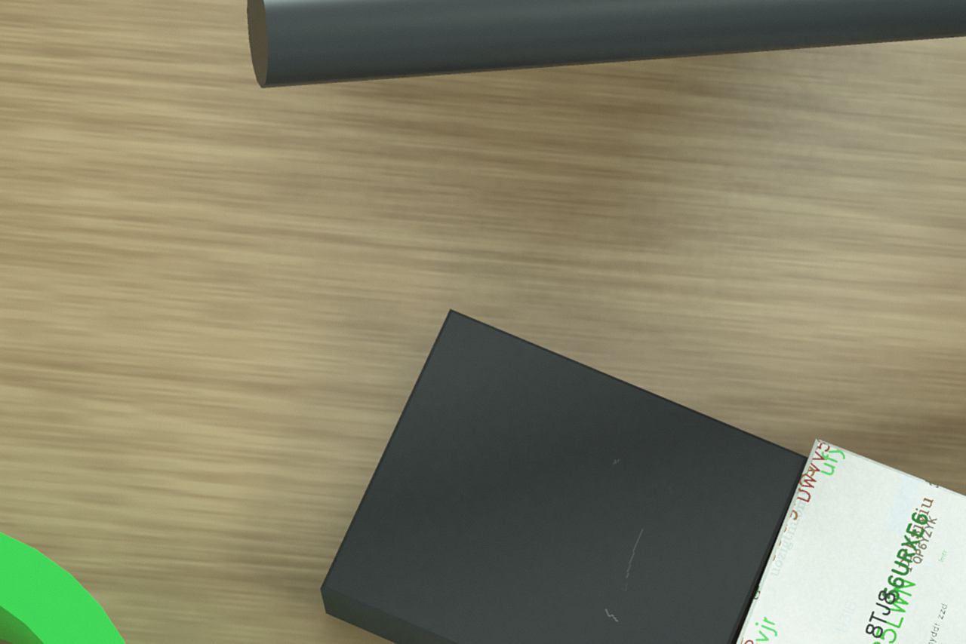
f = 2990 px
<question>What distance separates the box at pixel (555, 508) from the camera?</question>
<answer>62.6 cm</answer>
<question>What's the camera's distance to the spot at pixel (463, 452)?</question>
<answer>63.0 cm</answer>
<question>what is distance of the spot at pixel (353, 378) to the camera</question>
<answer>66.2 cm</answer>
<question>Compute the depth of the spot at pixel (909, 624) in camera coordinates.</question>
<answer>61.6 cm</answer>
